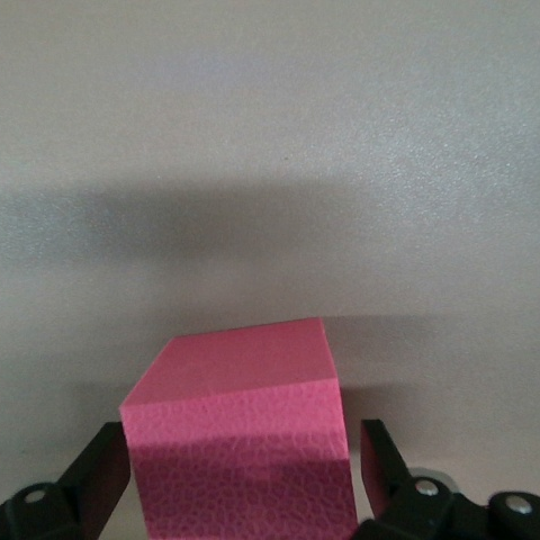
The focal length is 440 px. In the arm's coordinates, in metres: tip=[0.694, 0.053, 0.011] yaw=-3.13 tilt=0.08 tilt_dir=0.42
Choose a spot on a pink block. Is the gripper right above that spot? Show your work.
Pink block: at (232, 416)
Going straight down, the gripper lands at: (245, 430)
Gap right in the picture ≈ 0.003 m
Gap up in the picture ≈ 0.028 m
Picture right, in the arm's axes = (cos(yaw), sin(yaw)) = (cos(-3.13), sin(-3.13)) = (-1.000, -0.012)
Picture up, in the arm's axes = (-sin(yaw), cos(yaw)) = (0.012, -1.000)
Move = gap right × picture right + gap up × picture up = 0.003 × (-1.000, -0.012) + 0.028 × (0.012, -1.000) = (-0.003, -0.028) m
Goal = tip + move = (0.694, 0.053) + (-0.003, -0.028) = (0.691, 0.025) m
Length of the move = √((-0.003)² + (-0.028)²) = 0.028 m
Lined up (within 0.02 m)? 0.028 ≥ 0.02, so no
